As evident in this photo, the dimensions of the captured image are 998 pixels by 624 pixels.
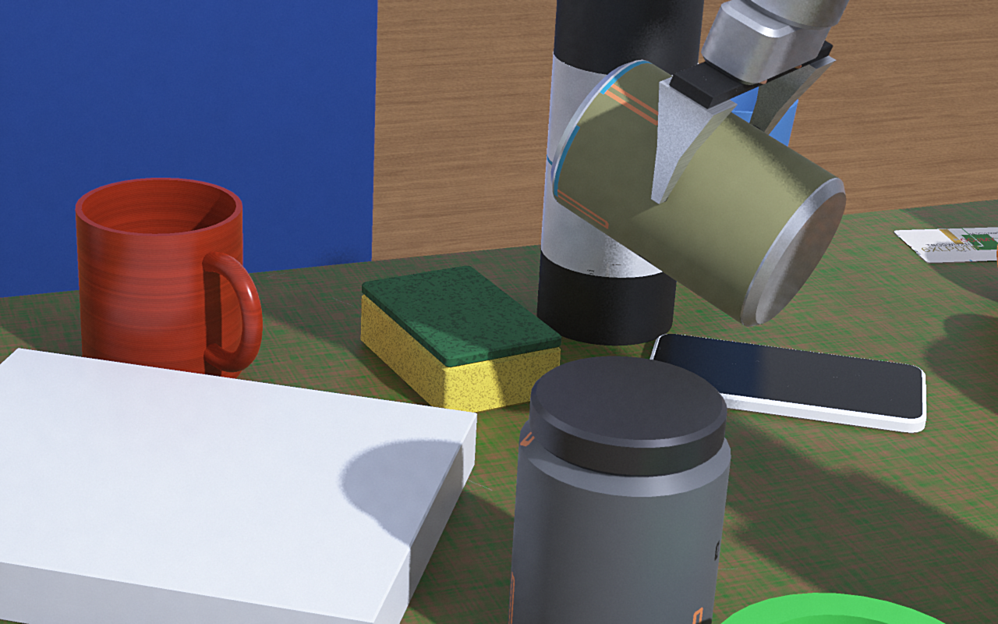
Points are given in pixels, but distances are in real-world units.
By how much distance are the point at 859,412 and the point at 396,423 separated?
0.239 m

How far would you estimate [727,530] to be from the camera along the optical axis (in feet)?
2.638

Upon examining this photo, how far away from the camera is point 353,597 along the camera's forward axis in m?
0.689

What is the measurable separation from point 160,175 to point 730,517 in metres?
1.554

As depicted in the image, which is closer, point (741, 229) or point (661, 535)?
point (661, 535)

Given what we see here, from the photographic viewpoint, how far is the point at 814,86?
3647 mm

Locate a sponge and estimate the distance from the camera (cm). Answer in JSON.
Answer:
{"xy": [458, 338], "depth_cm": 89.2}

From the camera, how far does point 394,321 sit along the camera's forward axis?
3.028 ft

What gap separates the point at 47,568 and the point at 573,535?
20.6cm

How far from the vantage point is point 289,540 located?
724 mm

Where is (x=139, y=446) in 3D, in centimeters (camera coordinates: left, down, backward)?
(15.7, 5.9, -78.9)

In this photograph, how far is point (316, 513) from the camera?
74.4 cm

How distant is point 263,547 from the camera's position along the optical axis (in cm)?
71.8

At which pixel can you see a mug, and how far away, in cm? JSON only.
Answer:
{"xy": [166, 277], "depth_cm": 86.5}

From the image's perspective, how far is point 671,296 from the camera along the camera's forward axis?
988 millimetres

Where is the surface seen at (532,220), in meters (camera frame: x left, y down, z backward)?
(-0.054, -0.146, -2.881)

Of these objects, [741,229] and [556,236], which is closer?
[741,229]

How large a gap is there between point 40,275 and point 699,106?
1.672m

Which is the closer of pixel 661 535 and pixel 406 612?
pixel 661 535
